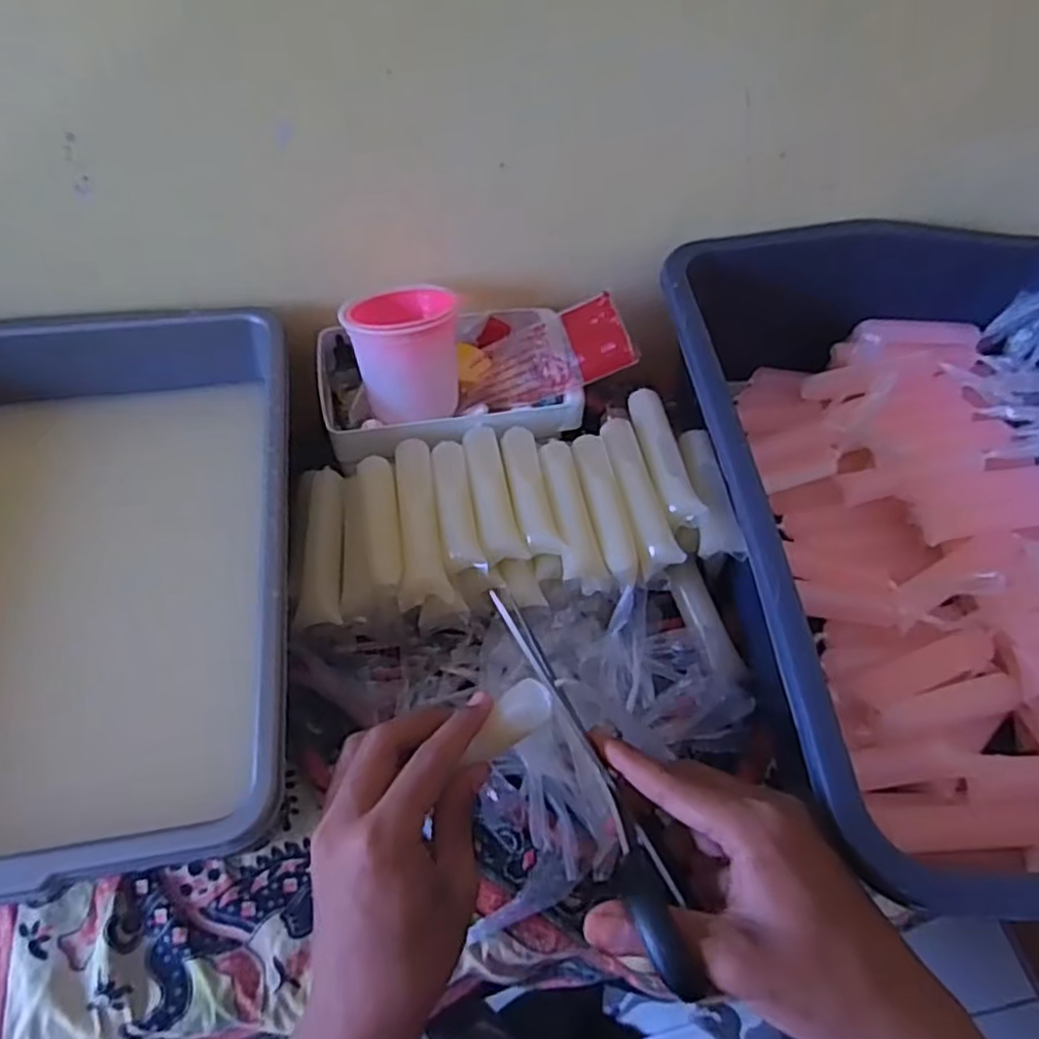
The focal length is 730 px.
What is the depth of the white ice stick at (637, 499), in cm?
52.6
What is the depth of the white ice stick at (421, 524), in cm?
50.3
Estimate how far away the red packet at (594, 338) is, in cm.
55.1
